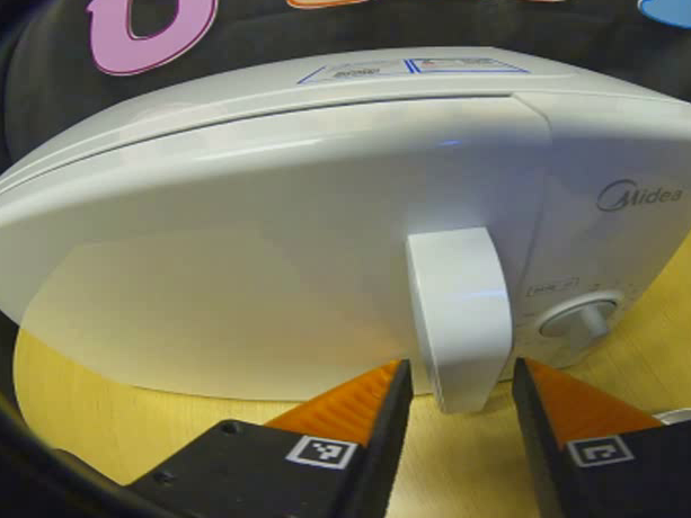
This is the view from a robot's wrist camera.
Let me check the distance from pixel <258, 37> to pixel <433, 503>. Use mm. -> Estimated: 588 millimetres.
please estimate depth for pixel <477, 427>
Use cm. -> Maybe 23.8 centimetres.
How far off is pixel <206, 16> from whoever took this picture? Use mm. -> It's roughly 365 millimetres from the lens.
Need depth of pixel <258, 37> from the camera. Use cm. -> About 39.2 centimetres.
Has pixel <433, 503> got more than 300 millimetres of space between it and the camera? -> no
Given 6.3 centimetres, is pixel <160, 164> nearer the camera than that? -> no
